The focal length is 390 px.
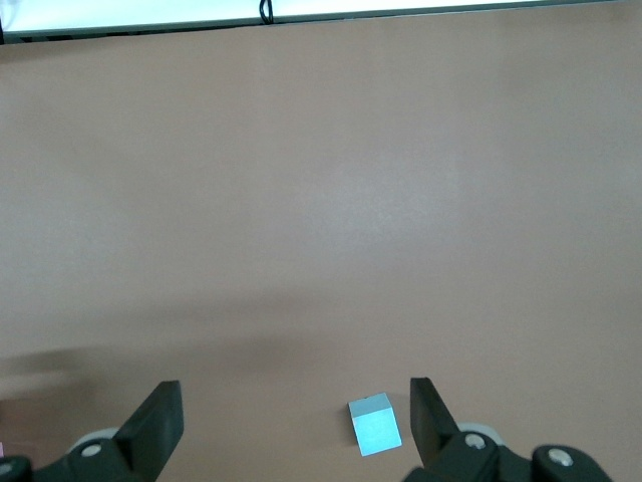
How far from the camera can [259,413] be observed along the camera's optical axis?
2.029 ft

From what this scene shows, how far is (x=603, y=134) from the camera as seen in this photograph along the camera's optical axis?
625 mm

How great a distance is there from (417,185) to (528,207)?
0.601ft

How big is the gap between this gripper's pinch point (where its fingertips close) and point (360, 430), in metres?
0.467

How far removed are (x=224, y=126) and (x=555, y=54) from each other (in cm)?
54.9

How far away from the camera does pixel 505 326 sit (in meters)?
0.624

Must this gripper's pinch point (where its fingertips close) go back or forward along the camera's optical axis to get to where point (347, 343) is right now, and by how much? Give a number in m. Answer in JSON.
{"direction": "forward", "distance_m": 0.457}

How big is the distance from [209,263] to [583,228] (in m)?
0.607

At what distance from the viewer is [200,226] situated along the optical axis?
61.8 cm

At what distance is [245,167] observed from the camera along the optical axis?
0.619 meters

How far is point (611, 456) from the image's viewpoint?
62.5 centimetres

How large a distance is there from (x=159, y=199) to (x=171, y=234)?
0.059m

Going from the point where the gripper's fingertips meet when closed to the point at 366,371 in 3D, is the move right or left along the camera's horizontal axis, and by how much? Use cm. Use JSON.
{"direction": "right", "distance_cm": 8.0}

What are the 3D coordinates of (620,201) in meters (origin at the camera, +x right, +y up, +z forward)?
(0.483, 0.067, 0.625)

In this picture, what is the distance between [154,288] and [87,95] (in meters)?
0.327

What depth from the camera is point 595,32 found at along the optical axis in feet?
2.051

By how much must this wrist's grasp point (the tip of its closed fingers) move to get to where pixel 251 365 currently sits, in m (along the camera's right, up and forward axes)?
(-0.104, -0.135, 0.455)

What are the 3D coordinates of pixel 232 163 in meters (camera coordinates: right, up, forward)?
(-0.146, 0.127, 0.619)

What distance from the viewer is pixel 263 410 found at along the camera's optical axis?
61.9cm

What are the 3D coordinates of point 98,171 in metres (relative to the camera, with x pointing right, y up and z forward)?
(-0.359, 0.114, 0.616)

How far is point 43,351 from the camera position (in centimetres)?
61.3

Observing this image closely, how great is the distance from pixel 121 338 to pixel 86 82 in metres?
0.413
